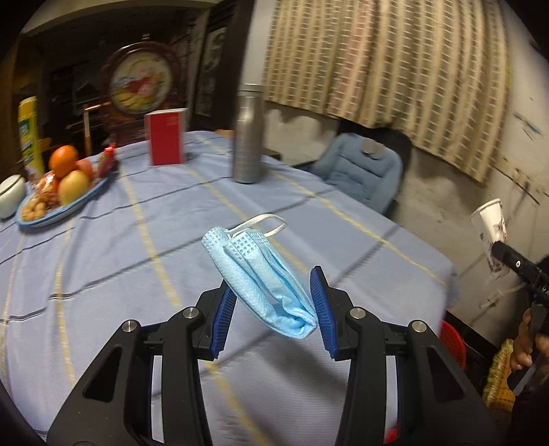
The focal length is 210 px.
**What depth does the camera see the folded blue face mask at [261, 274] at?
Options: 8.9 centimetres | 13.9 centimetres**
8.9 centimetres

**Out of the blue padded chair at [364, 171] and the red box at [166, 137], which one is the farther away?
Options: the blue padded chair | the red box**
the blue padded chair

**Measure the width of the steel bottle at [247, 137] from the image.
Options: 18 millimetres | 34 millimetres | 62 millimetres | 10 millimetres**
62 millimetres

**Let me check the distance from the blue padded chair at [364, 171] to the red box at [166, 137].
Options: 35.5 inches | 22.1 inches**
35.5 inches

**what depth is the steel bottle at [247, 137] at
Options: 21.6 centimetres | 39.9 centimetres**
39.9 centimetres

